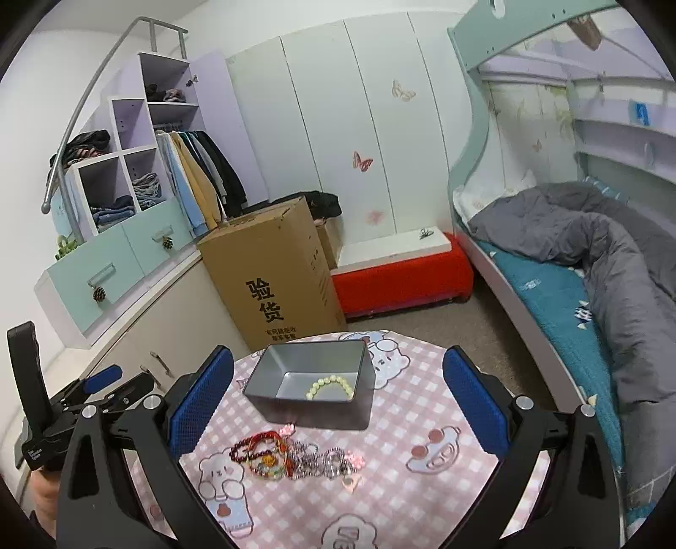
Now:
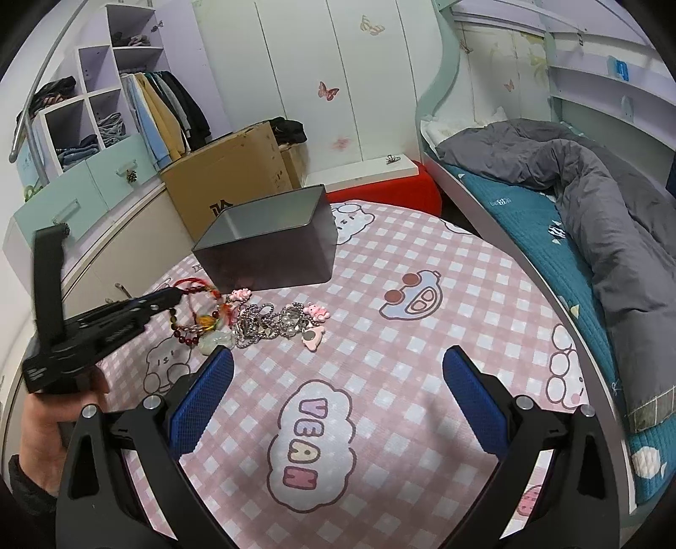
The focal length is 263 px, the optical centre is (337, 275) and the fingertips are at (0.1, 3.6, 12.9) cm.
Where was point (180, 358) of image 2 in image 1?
[233, 475]
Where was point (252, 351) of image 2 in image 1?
[300, 484]
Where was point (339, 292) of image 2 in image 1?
[374, 442]
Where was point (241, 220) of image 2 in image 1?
[288, 358]
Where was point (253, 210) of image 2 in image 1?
[301, 352]
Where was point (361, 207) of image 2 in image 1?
[398, 345]
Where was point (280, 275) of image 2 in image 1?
[324, 419]
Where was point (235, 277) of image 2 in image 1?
[283, 411]
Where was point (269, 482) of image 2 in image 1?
out of view
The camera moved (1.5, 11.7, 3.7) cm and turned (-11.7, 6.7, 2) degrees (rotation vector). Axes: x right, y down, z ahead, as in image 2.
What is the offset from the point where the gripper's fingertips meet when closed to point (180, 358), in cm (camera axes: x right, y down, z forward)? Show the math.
Match in image 1: (233, 475)
Lens distortion: too large to triangulate
Estimated depth ≈ 23.2 cm
Right of the camera ≈ -16.6 cm
Down from the camera ≈ 8.8 cm
Offset = (right, down, depth) − fingertips = (-16.6, 8.8, 23.2) − (0.1, 3.6, 12.9) = (-16.7, 5.2, 10.3) cm
Between the fingers? no
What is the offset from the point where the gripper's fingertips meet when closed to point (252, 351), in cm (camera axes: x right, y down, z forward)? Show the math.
Match in image 1: (300, 484)
Lens distortion: too large to triangulate
Estimated depth ≈ 22.0 cm
Right of the camera ≈ -7.6 cm
Down from the camera ≈ 6.9 cm
Offset = (right, down, depth) − fingertips = (-7.6, 6.9, 22.0) − (0.1, 3.6, 12.9) = (-7.7, 3.3, 9.1) cm
Between the fingers? no
